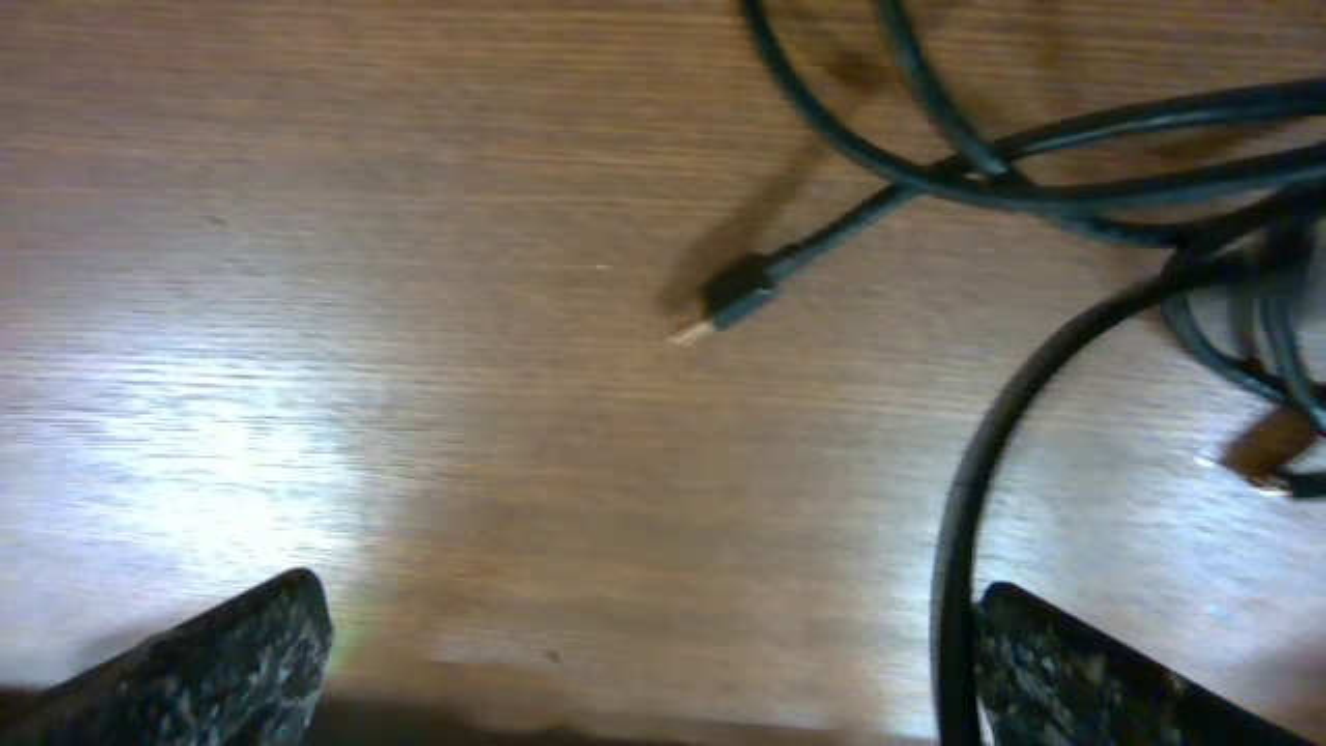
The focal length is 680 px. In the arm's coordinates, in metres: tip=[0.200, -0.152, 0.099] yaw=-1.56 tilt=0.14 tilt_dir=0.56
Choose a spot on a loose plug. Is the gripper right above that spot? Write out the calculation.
Loose plug: pixel (713, 311)
Where the gripper would land: (690, 364)
Offset right in the picture: about 0.007 m
Offset up in the picture: about 0.016 m
Picture right, in the arm's axes = (cos(yaw), sin(yaw)) = (cos(-1.56), sin(-1.56)) = (0.011, -1.000)
Picture up, in the arm's axes = (-sin(yaw), cos(yaw)) = (1.000, 0.011)
Move = offset right * picture right + offset up * picture up = 0.007 * (0.011, -1.000) + 0.016 * (1.000, 0.011) = (0.016, -0.007) m
Target = tip + move = (0.200, -0.152) + (0.016, -0.007) = (0.216, -0.159) m
Length of the move = sqrt(0.016^2 + (-0.007)^2) = 0.017 m
Lined up (within 0.02 m)? 0.017 < 0.02, so yes
